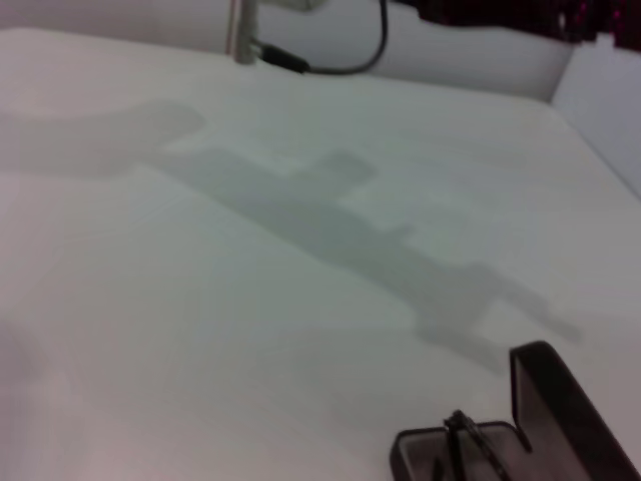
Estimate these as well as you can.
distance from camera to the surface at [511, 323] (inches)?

I'd estimate 15.4 inches.

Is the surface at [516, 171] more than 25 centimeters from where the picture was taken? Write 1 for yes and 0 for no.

1

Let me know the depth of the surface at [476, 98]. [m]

The depth is 0.685 meters.

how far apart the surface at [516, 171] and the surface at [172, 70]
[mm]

337 millimeters

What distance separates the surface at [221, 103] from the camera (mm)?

Estimated at 549 millimeters.

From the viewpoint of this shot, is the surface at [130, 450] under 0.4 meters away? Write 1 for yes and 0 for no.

1

